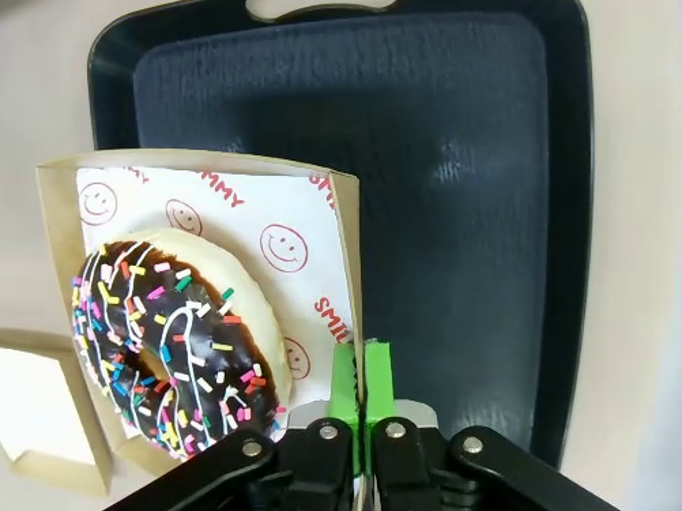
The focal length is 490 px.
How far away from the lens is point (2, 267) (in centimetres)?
33.8

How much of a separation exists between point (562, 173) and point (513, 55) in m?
0.07

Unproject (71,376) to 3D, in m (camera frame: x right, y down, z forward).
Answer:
(-0.214, 0.097, 0.344)

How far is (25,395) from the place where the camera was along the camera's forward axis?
1.181ft

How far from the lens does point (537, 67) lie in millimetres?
252

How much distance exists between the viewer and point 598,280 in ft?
0.95

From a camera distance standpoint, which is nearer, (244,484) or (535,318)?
(244,484)

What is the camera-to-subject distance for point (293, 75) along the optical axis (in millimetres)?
269

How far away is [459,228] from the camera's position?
0.28m

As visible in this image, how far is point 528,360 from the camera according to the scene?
0.31 m

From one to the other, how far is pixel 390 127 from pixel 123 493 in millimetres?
405

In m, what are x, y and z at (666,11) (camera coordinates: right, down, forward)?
(0.203, -0.151, 0.233)

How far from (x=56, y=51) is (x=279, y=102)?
0.17 meters

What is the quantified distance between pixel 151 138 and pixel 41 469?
1.152ft

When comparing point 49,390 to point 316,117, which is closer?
point 316,117

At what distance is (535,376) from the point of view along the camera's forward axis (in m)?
0.31

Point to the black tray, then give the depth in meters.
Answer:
[460, 173], 0.275 meters
